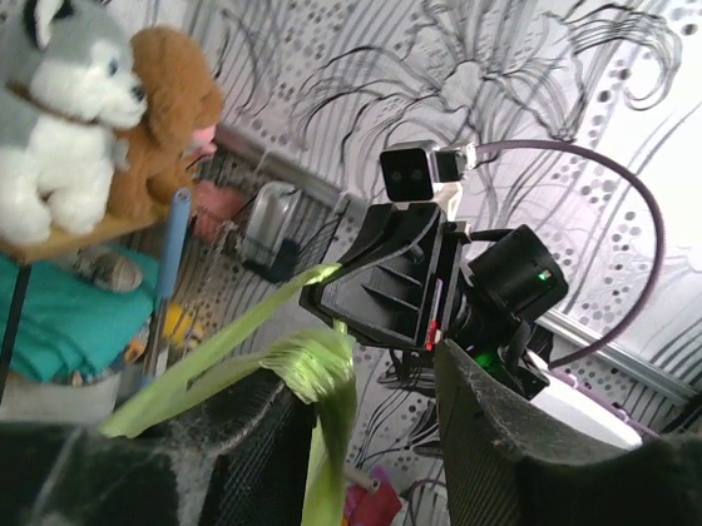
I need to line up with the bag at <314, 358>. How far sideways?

Left by 1.6 centimeters

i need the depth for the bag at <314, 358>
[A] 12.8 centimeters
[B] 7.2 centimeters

[A] 12.8 centimeters

